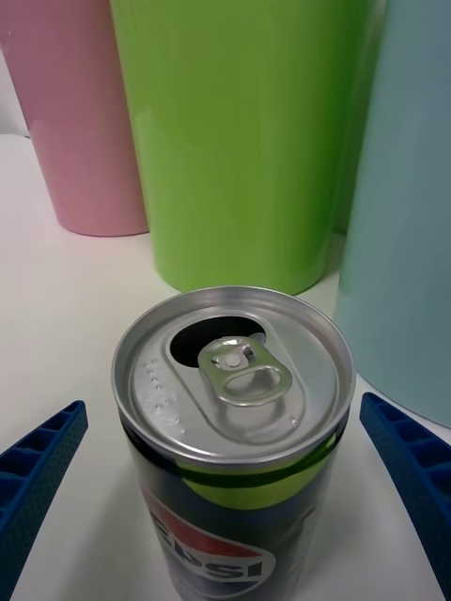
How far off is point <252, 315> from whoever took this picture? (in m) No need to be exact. Maybe 0.10 m.
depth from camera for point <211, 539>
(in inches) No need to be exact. Around 3 in.
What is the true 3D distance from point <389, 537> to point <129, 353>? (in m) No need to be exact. ~0.13 m
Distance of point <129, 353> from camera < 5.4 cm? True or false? false
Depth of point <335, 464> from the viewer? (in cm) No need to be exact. That's 17 cm.
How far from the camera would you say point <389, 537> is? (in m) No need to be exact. Roughly 0.14 m.
